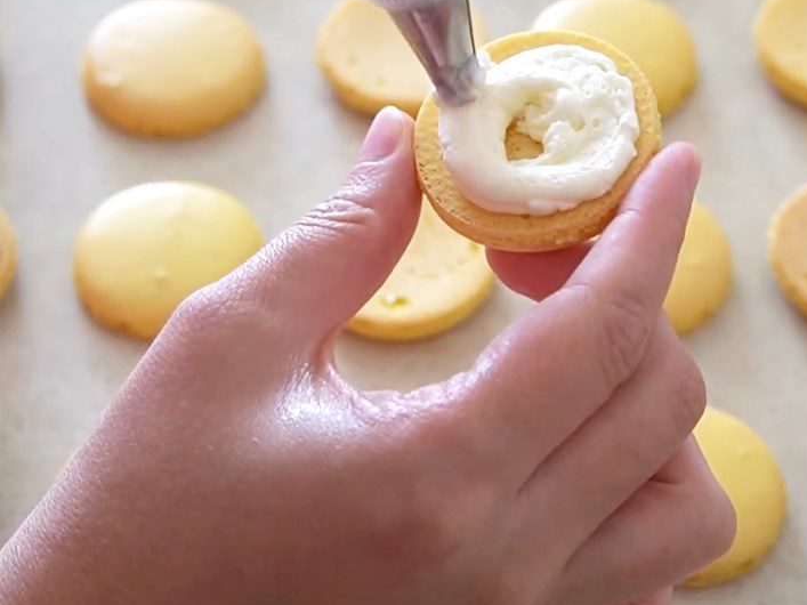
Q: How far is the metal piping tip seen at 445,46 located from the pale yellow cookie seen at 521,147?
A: 4.2 cm
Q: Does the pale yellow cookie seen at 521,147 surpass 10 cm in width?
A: no
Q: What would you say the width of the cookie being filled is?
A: 5.0 cm
